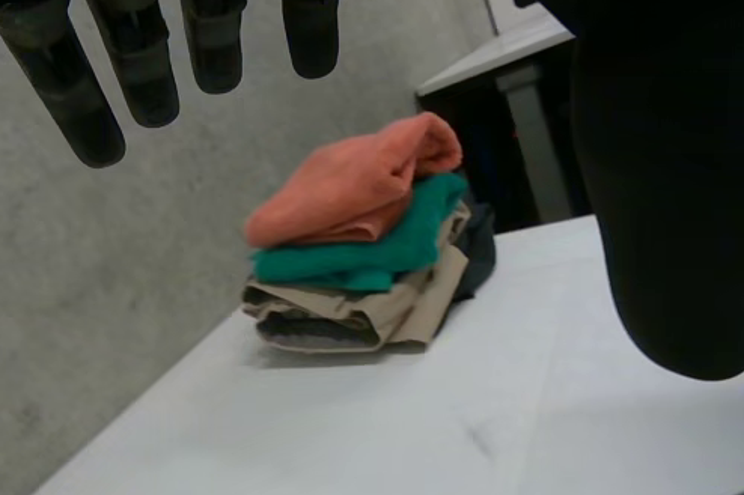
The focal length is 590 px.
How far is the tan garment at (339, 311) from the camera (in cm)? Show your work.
True span ≈ 23.1 cm
Opposite edges: (263, 339), (464, 267)
Apparent span = √((464 − 263)² + (339 − 267)²) = 214 px
Distance = focal length × true span / apparent span = 590 × 23.1 / 214 = 63.7 cm
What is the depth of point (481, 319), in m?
0.590
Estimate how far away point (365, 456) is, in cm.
46.3
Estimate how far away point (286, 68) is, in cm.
120.2
